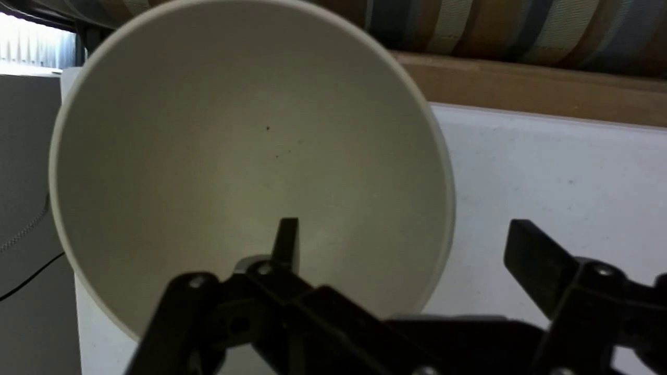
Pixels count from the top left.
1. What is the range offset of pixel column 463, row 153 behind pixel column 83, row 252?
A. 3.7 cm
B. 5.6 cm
A
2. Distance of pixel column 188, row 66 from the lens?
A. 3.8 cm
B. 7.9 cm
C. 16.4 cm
C
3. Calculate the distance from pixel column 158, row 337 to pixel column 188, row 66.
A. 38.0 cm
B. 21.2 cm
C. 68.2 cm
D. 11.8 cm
D
